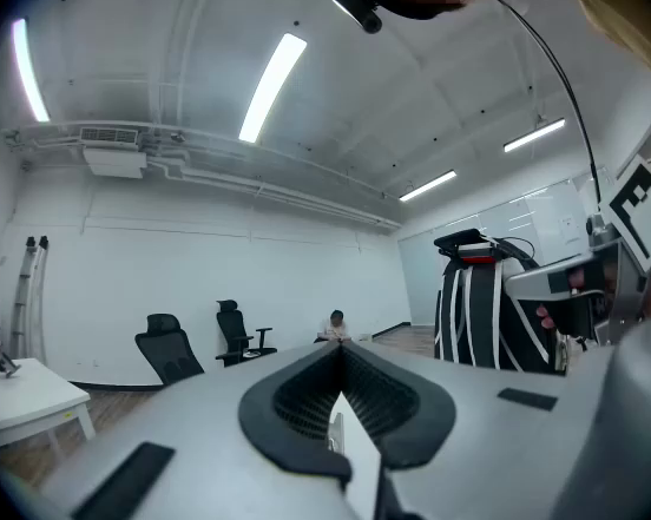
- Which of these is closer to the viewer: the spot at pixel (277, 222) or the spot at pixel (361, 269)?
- The spot at pixel (277, 222)
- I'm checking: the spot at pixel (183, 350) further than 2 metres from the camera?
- No
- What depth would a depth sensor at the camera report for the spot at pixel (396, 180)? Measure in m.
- 3.57 metres
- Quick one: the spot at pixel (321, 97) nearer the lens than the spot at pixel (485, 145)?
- Yes
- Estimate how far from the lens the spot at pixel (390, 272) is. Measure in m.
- 4.47 metres
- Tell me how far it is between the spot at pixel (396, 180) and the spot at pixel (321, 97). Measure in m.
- 2.38 metres
